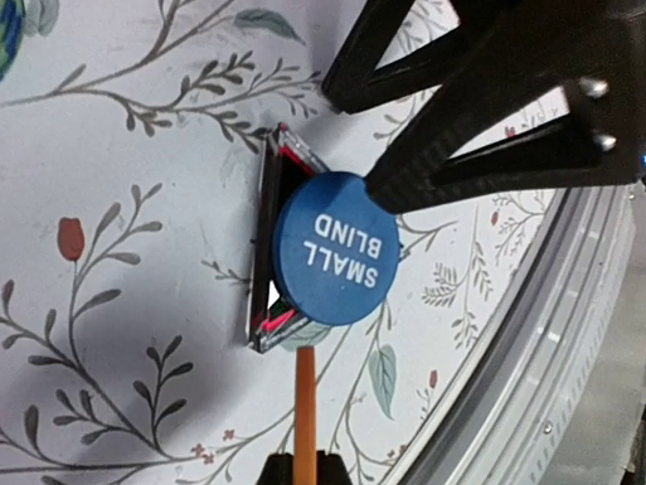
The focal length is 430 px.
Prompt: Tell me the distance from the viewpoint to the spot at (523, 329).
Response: about 0.244 meters

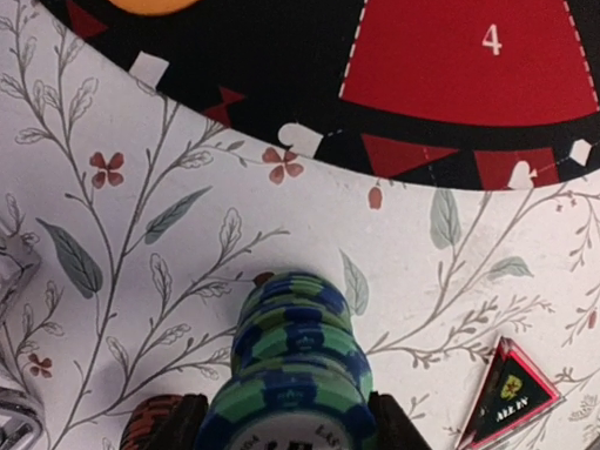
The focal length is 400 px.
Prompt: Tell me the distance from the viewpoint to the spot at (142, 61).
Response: about 0.122 meters

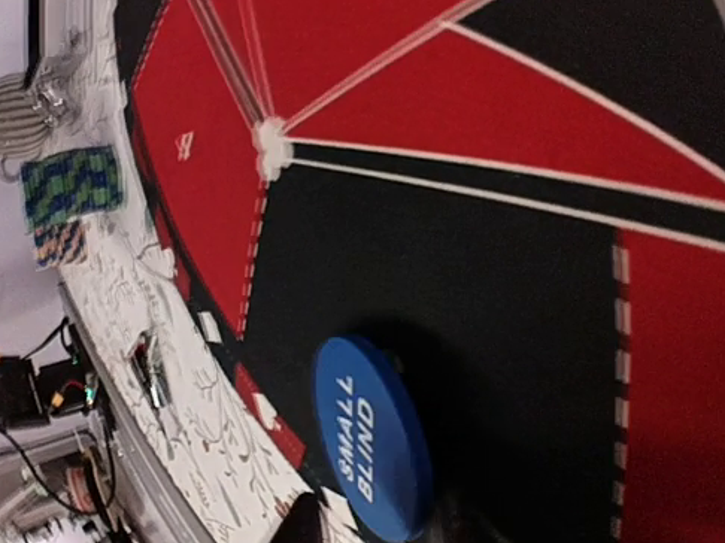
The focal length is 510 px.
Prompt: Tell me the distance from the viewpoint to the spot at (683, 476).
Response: about 0.061 meters

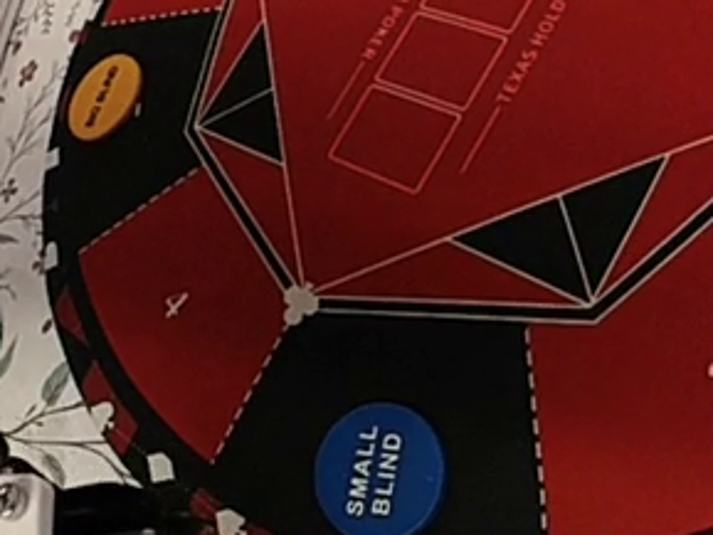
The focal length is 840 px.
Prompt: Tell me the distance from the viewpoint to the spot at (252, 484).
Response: about 0.302 meters

